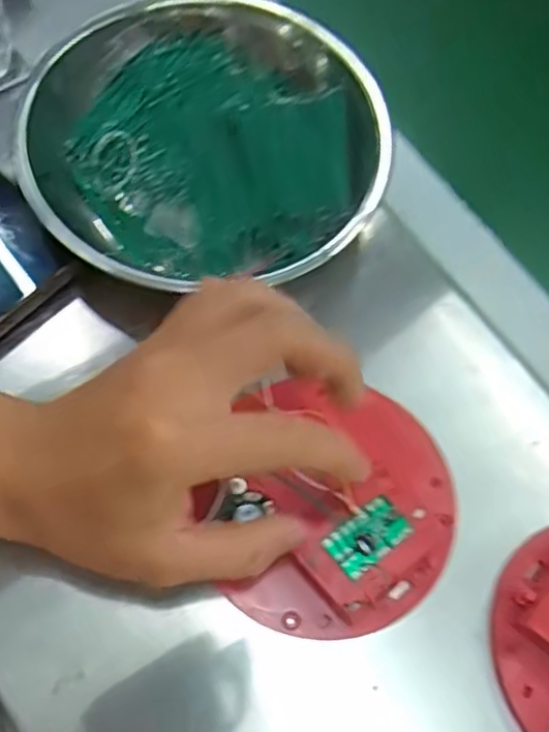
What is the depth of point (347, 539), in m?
0.278
